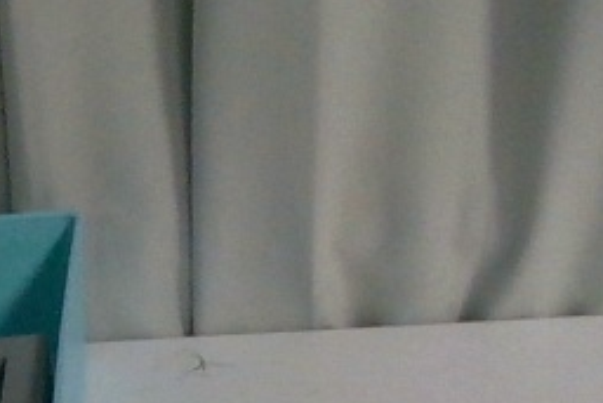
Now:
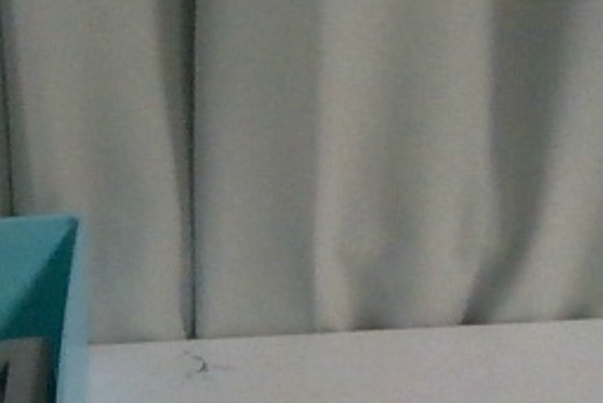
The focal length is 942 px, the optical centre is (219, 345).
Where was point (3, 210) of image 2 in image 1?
[0, 207]
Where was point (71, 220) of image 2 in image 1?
[69, 217]
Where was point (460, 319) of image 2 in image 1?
[458, 316]
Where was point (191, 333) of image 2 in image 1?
[189, 330]
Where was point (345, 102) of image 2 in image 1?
[343, 98]
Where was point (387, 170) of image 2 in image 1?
[385, 167]
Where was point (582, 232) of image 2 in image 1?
[581, 228]
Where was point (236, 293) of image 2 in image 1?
[234, 290]
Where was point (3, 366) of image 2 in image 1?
[0, 363]
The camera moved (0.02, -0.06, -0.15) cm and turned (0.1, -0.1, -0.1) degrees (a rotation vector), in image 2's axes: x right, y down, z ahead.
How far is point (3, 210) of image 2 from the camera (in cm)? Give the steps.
Match in image 1: (0, 207)
Lens distortion: small
With the camera's turn undone = (0, 207) rotated by (-0.1, 0.1, 0.1) degrees = (2, 208)
Parallax in y = 208 - 210 = -2 px, too small to triangulate
Depth ~ 61.7 cm
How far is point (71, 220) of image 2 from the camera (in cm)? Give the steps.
Match in image 1: (69, 217)
Lens distortion: small
With the camera's turn undone = (69, 217) rotated by (-0.1, 0.1, 0.1) degrees = (71, 218)
Parallax in y = 218 - 220 = -2 px, too small to triangulate
Depth ~ 60.1 cm
